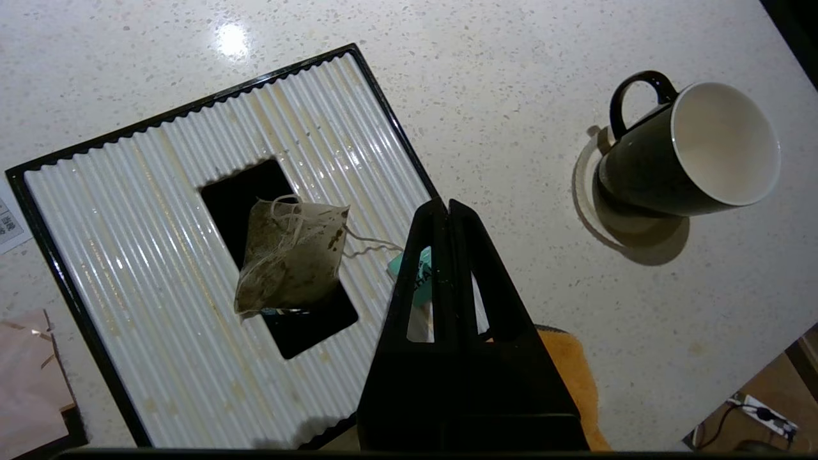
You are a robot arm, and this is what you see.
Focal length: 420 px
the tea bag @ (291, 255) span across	0.034 meters
